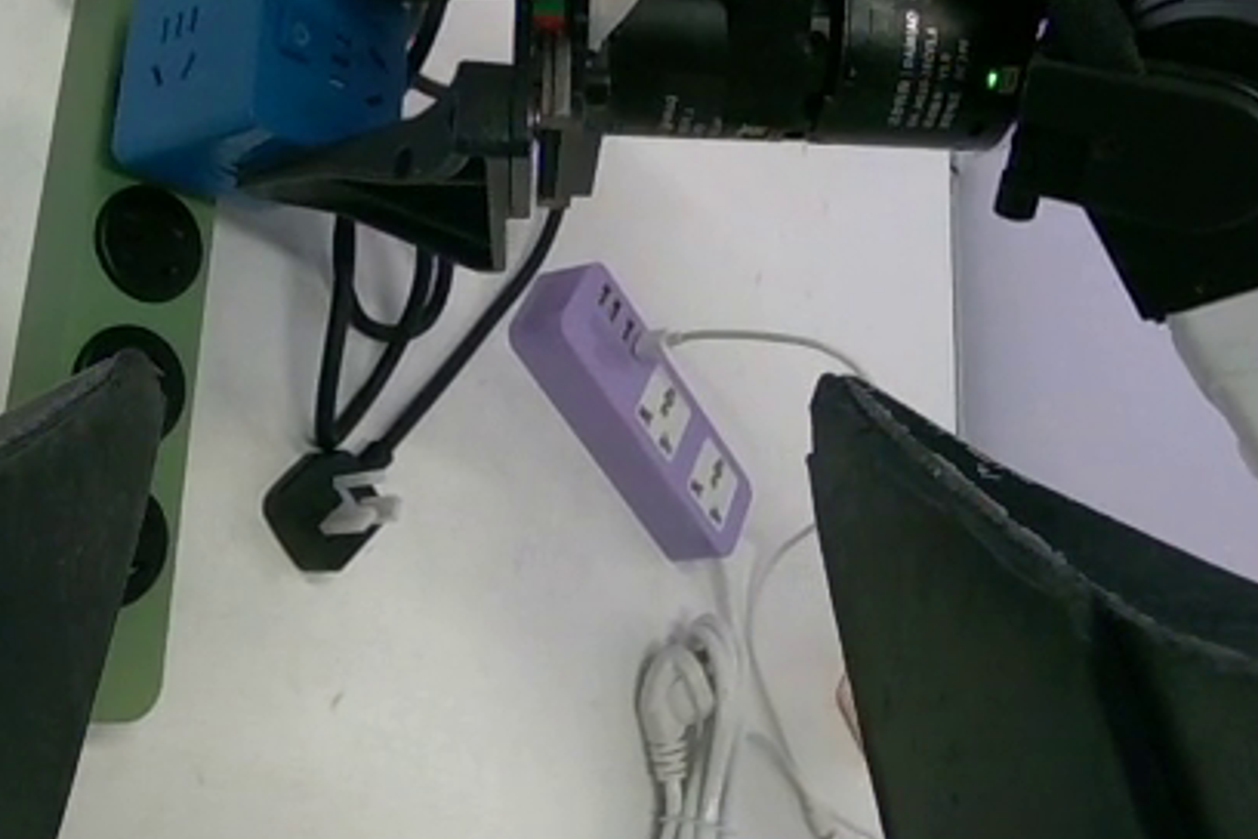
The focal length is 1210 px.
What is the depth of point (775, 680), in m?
0.644
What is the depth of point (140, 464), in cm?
14.5
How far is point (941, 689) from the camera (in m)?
0.102
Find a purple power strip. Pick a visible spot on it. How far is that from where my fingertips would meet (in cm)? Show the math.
Where the fingertips would meet: at (480, 395), depth: about 14.9 cm
Purple power strip: at (627, 399), depth: about 54.1 cm
Forward = object depth - fingertip depth = 54.1 - 14.9 = 39.2 cm
Right of the fingertips: about 5.0 cm
Down from the fingertips: about 4.8 cm
Distance = sqrt(forward^2 + right^2 + down^2) = sqrt(39.2^2 + 5.0^2 + 4.8^2) = 39.8 cm
